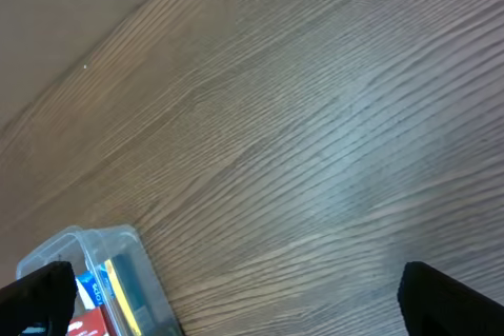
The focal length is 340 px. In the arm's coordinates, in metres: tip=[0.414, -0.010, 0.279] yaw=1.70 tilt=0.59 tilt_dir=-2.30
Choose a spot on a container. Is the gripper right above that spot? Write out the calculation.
Container: at (107, 246)
Spot straight below the gripper: (344, 191)
Offset right in the picture ≈ -0.290 m
Offset up in the picture ≈ -0.081 m
Picture right, in the arm's axes = (cos(yaw), sin(yaw)) = (cos(1.70), sin(1.70)) = (-0.129, 0.992)
Picture up, in the arm's axes = (-sin(yaw), cos(yaw)) = (-0.992, -0.129)
Move = offset right × picture right + offset up × picture up = -0.290 × (-0.129, 0.992) + (-0.081) × (-0.992, -0.129) = (0.118, -0.277) m
Target = tip + move = (0.414, -0.010) + (0.118, -0.277) = (0.532, -0.287) m
Distance to move = √(0.118² + (-0.277)²) = 0.301 m
Lined up (within 0.02 m)? 0.301 ≥ 0.02, so no
